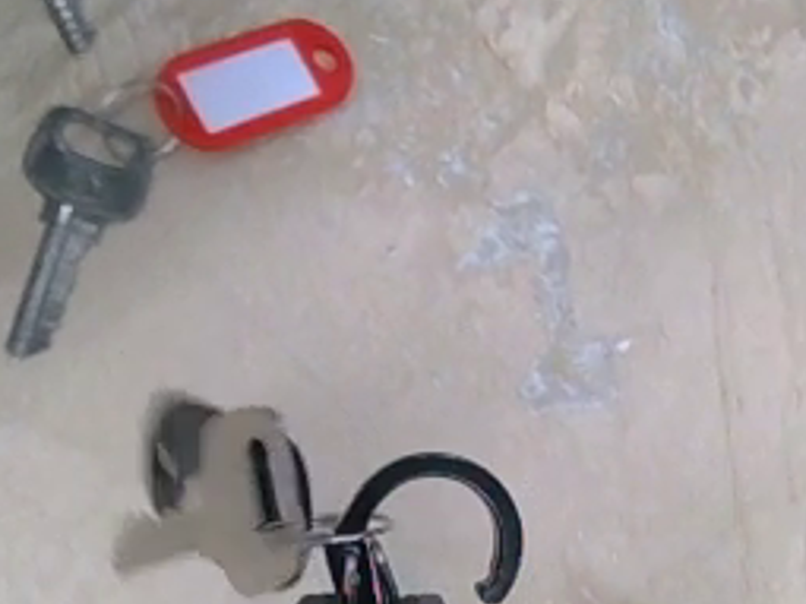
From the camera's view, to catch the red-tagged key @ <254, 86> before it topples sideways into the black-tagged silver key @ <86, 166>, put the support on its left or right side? left
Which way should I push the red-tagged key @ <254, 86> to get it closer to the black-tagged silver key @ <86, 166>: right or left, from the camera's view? left
